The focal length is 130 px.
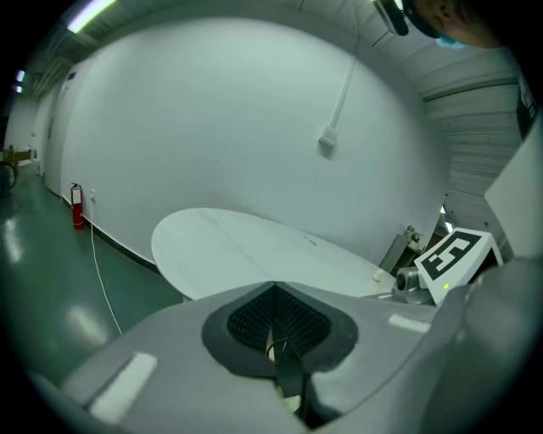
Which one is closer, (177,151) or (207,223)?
(207,223)

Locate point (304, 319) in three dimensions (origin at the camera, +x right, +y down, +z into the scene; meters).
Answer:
(0.019, 0.064, 0.067)

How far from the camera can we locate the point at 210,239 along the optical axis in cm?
32.3

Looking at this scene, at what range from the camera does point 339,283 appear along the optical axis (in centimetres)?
34.7

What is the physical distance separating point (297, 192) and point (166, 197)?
77.2 cm

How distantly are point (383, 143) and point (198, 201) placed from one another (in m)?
1.264

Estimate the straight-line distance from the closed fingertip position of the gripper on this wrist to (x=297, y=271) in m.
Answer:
0.255

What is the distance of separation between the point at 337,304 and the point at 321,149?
2.503ft

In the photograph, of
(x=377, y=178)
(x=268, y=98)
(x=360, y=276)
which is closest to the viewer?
(x=360, y=276)

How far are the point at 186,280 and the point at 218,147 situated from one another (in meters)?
0.645

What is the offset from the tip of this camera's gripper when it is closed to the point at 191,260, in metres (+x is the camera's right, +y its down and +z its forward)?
(-0.173, 0.034, 0.113)

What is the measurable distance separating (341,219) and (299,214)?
0.297 metres

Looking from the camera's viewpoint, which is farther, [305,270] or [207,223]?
[207,223]

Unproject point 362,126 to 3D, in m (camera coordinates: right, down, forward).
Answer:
(0.568, -0.581, 0.619)

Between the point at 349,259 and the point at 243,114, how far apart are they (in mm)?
944

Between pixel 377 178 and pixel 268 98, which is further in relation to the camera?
pixel 377 178

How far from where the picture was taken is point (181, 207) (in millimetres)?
653

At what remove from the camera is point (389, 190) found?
0.762m

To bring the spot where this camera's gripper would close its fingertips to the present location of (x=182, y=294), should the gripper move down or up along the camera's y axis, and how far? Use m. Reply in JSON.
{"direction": "down", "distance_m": 0.064}

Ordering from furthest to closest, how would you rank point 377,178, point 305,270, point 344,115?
point 377,178, point 344,115, point 305,270

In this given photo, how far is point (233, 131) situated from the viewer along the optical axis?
1.890 ft

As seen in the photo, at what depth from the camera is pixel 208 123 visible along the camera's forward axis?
1.788ft

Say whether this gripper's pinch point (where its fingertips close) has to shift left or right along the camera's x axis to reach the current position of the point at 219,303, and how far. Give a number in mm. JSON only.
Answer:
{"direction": "left", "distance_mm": 41}

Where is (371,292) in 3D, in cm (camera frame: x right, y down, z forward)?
(34.0, 26.5, 34.5)

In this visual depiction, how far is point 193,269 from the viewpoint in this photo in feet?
0.668

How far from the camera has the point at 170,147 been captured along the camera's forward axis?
0.551 meters

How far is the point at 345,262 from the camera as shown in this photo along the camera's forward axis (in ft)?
1.791
